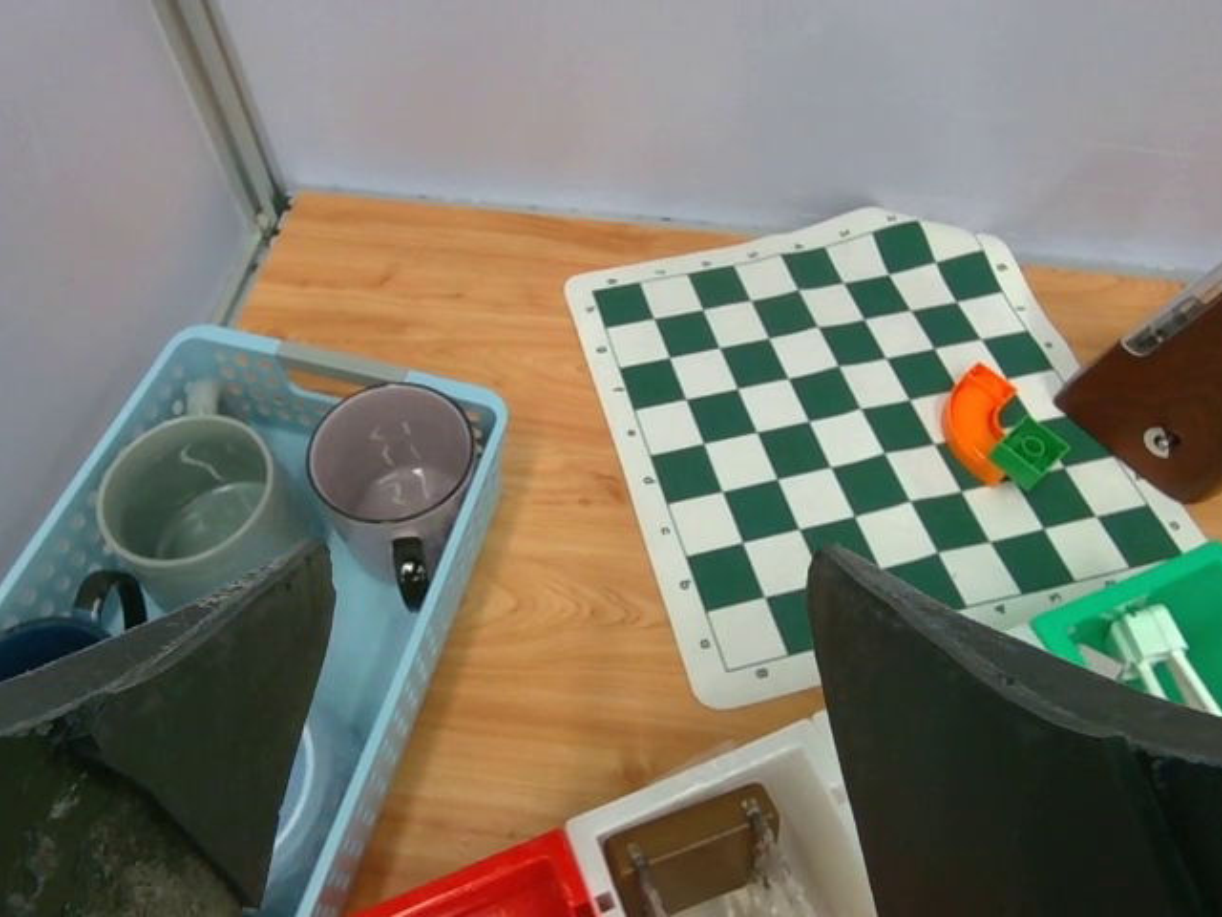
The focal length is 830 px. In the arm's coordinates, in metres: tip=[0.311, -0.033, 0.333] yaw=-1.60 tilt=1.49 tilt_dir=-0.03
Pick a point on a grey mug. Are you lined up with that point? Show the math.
Grey mug: pixel (392, 440)
Going straight down, the gripper lands at: (579, 827)
Error right in the image ≈ -0.109 m
Error up in the image ≈ 0.212 m
Image right, in the arm's axes = (cos(yaw), sin(yaw)) = (cos(-1.60), sin(-1.60)) = (-0.029, -1.000)
Image up, in the arm's axes = (-sin(yaw), cos(yaw)) = (1.000, -0.029)
Move = error right × image right + error up × image up = -0.109 × (-0.029, -1.000) + 0.212 × (1.000, -0.029) = (0.215, 0.103) m
New position = tip + move = (0.311, -0.033) + (0.215, 0.103) = (0.526, 0.070) m
Length of the move = √(0.215² + 0.103²) = 0.238 m
Lined up (within 0.02 m)? 0.238 ≥ 0.02, so no
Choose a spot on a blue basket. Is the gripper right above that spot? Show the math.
Blue basket: pixel (256, 367)
Going straight down, the gripper lands at: (579, 827)
Error right in the image ≈ -0.194 m
Error up in the image ≈ 0.254 m
Image right, in the arm's axes = (cos(yaw), sin(yaw)) = (cos(-1.60), sin(-1.60)) = (-0.029, -1.000)
Image up, in the arm's axes = (-sin(yaw), cos(yaw)) = (1.000, -0.029)
Move = error right × image right + error up × image up = -0.194 × (-0.029, -1.000) + 0.254 × (1.000, -0.029) = (0.260, 0.187) m
New position = tip + move = (0.311, -0.033) + (0.260, 0.187) = (0.571, 0.154) m
Length of the move = √(0.260² + 0.187²) = 0.320 m
Lined up (within 0.02 m)? 0.320 ≥ 0.02, so no
